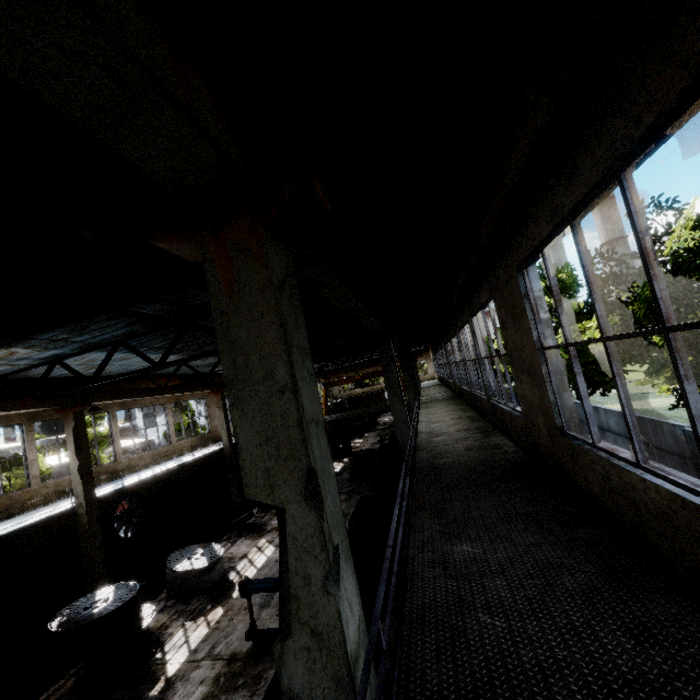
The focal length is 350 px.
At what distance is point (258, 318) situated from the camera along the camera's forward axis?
7.39 feet

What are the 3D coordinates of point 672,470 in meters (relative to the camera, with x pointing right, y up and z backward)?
(3.01, -1.13, -3.27)

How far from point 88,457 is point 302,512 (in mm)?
15458

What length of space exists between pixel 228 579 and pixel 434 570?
41.7 ft

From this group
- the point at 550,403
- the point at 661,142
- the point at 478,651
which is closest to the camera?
the point at 661,142

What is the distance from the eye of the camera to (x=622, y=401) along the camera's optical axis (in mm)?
3459

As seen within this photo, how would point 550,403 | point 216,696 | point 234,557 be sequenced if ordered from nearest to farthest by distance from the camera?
point 550,403
point 216,696
point 234,557

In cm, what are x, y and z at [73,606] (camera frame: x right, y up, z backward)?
(-798, -741, -1012)

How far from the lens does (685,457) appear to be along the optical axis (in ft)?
32.3

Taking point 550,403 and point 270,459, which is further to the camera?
point 550,403

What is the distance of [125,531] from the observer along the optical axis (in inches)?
695

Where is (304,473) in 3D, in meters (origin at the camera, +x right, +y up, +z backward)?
(-0.28, -0.75, -2.14)

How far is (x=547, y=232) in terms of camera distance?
13.4 ft

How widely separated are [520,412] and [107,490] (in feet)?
54.9

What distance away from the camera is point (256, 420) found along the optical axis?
87.5 inches

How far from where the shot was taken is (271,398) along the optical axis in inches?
87.0

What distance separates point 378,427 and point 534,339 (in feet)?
137

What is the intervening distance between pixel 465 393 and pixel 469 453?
907 cm

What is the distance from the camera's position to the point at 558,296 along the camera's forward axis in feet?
14.7

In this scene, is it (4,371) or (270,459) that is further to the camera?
(4,371)

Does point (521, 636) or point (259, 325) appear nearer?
point (259, 325)

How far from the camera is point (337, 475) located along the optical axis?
25.5 meters

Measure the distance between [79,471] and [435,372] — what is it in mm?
47137
